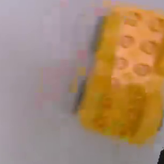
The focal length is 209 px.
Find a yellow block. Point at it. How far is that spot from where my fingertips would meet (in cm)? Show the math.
Where the fingertips would meet: pixel (57, 161), depth ≈ 9.5 cm
Yellow block: pixel (132, 71), depth ≈ 12.7 cm
Ahead = object depth - fingertip depth = 12.7 - 9.5 = 3.2 cm
Right of the fingertips ≈ 4.6 cm
Down from the fingertips ≈ -4.4 cm
Straight-line distance = sqrt(ahead^2 + right^2 + down^2) = sqrt(3.2^2 + 4.6^2 + (-4.4)^2) = 7.1 cm
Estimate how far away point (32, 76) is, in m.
0.164
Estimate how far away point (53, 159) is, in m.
0.174
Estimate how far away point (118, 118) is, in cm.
13.1
